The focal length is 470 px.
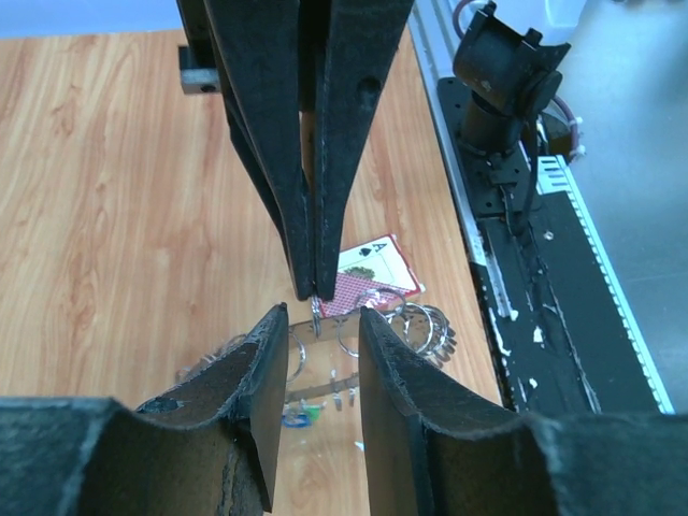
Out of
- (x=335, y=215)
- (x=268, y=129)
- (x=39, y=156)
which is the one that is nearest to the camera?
(x=268, y=129)

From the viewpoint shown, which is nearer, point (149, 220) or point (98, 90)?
point (149, 220)

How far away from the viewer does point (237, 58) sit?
0.384 ft

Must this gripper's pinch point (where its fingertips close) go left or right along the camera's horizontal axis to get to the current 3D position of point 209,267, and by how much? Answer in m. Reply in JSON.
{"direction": "left", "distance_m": 0.123}

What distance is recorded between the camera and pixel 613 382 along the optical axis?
396 millimetres

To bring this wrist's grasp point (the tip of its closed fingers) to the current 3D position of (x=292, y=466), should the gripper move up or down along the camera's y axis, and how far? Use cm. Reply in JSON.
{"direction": "down", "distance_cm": 14.4}

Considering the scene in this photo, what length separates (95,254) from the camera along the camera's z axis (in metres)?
0.445

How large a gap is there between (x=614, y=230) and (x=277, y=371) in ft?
1.529

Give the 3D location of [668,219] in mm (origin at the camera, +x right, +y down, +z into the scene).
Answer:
(330, -39, 482)

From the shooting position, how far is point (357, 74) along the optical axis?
0.129 m

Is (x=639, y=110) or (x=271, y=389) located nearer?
(x=271, y=389)

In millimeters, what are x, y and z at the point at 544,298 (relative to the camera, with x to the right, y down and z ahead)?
(185, 37, 435)

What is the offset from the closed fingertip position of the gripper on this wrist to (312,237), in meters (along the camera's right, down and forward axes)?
(-0.004, -0.026, 0.011)

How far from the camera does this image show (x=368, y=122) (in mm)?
141

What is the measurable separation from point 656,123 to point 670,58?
12.7 cm

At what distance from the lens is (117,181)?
48.9 centimetres

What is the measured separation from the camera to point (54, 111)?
538 mm

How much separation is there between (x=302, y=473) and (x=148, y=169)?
349 millimetres

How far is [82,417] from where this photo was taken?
3.2 cm

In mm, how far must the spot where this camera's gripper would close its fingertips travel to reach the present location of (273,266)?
302

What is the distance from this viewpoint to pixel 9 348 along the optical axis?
0.396 m

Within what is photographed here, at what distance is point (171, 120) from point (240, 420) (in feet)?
1.745

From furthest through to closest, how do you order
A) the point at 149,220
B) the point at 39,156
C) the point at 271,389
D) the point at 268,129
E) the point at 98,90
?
the point at 98,90 > the point at 39,156 > the point at 149,220 > the point at 268,129 > the point at 271,389

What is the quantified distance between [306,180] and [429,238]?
32.7cm

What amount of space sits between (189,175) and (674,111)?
1.862 feet

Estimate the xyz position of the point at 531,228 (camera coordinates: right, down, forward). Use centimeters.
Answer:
(18.6, -2.9, 46.7)
